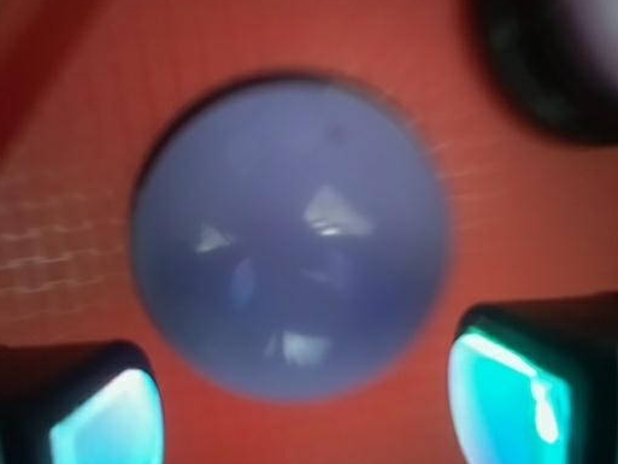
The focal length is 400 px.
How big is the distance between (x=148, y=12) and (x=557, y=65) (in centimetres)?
10.8

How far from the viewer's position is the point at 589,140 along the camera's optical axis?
113 mm

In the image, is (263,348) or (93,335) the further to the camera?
(93,335)

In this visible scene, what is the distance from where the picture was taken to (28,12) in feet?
0.285

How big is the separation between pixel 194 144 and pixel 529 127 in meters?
0.099

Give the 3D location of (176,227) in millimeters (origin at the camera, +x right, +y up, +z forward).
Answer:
(-27, 1, 81)

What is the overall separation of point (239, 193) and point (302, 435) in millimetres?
88

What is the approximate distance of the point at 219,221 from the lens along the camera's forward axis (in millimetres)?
80

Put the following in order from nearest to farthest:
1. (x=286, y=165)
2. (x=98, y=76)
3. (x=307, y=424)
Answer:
1. (x=286, y=165)
2. (x=98, y=76)
3. (x=307, y=424)

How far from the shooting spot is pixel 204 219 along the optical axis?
0.080 m

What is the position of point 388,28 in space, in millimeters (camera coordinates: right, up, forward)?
(23, 58, 110)

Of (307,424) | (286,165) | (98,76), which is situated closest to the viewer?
(286,165)

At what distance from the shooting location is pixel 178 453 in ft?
0.407

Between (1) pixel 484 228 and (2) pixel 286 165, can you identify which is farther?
(1) pixel 484 228

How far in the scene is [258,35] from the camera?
10.7cm

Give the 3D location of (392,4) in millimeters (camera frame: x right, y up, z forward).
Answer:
(23, 64, 108)

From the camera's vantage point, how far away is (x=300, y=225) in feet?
0.265

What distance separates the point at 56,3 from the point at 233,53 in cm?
4.5

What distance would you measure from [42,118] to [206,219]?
0.215 feet

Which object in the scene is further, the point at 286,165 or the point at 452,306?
the point at 452,306

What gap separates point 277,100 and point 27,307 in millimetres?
98

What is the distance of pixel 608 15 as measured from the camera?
0.272 feet

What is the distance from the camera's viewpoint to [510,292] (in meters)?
0.125
